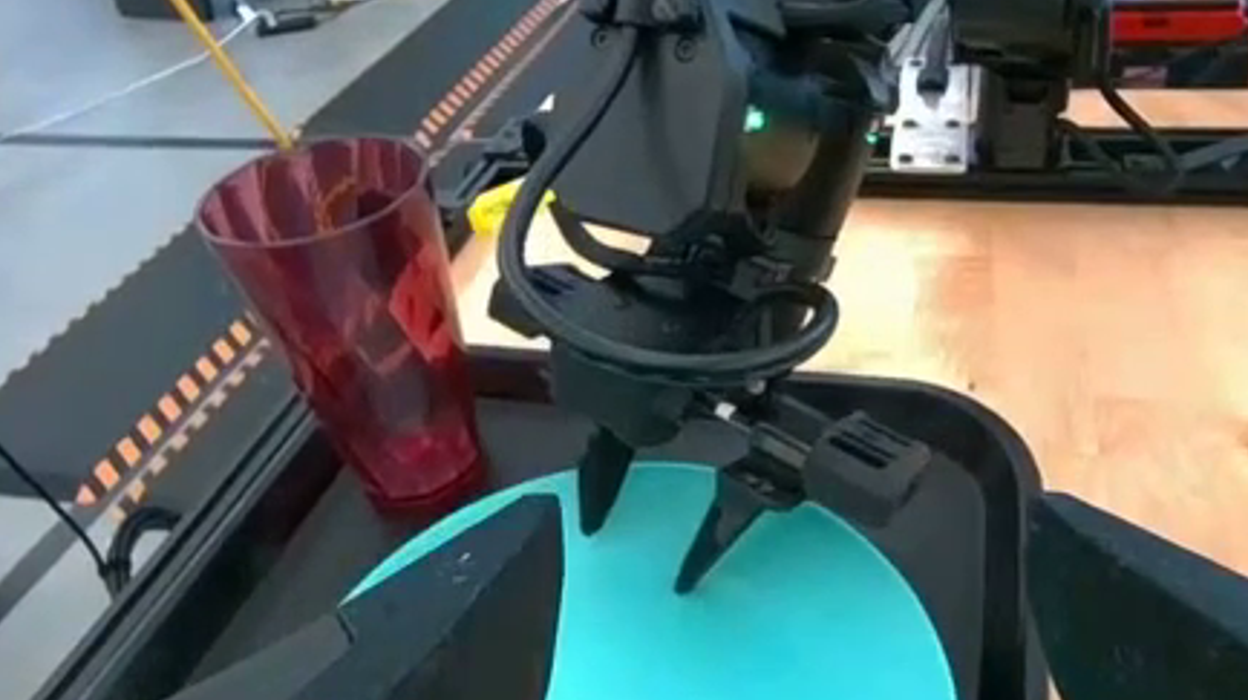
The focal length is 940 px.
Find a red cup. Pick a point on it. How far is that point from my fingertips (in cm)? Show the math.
Where the fingertips would meet: pixel (800, 552), depth ≈ 11.0 cm
Red cup: pixel (353, 309), depth ≈ 36.6 cm
Ahead = object depth − fingertip depth = 36.6 − 11.0 = 25.6 cm
Right of the fingertips ≈ -15.2 cm
Down from the fingertips ≈ -5.1 cm
Total distance = √(ahead² + right² + down²) = √(25.6² + (-15.2)² + (-5.1)²) = 30.2 cm
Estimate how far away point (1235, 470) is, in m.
0.41
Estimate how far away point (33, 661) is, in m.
1.41
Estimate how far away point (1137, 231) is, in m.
0.56
